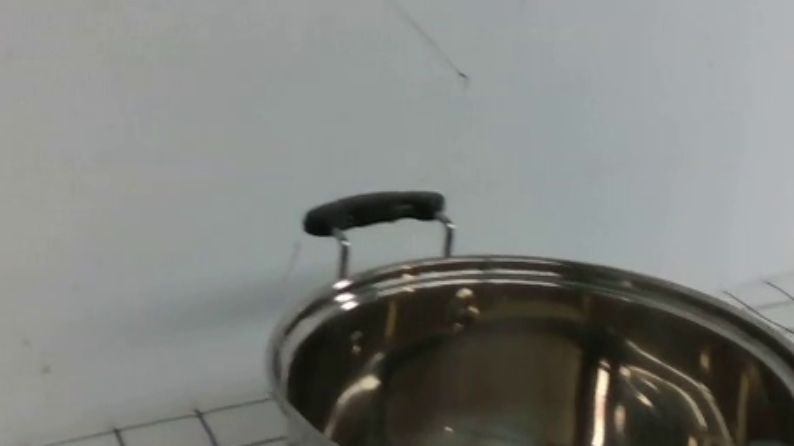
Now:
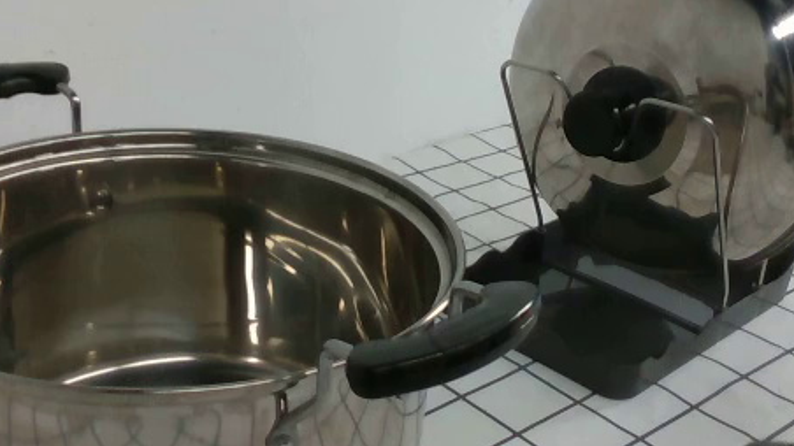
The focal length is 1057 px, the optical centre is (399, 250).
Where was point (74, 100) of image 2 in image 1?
[448, 227]
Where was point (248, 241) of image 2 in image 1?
[603, 368]
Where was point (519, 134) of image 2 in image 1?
out of view
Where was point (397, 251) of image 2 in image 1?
[760, 398]
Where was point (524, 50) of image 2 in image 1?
out of view
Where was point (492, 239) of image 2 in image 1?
out of view
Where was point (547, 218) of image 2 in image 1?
out of view
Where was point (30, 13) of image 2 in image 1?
[407, 145]
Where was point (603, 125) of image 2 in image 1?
out of view
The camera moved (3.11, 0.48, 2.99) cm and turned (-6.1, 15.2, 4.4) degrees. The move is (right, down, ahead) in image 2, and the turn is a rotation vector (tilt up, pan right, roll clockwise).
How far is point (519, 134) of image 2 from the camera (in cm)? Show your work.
Same point in image 1: out of view, so can't triangulate
Depth by eye: about 63.4 cm
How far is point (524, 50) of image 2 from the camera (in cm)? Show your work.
Same point in image 1: out of view, so can't triangulate
Depth by eye: about 61.9 cm
